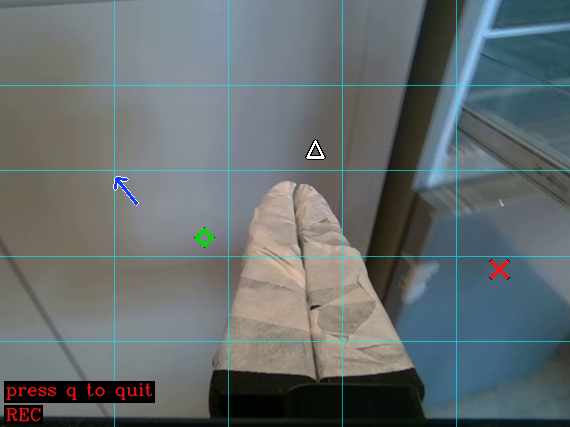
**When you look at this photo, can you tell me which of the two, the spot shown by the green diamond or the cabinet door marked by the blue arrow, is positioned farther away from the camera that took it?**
The spot shown by the green diamond.

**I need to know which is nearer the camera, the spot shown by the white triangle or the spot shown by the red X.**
The spot shown by the white triangle.

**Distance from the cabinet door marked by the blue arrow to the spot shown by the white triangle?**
About 24.8 cm.

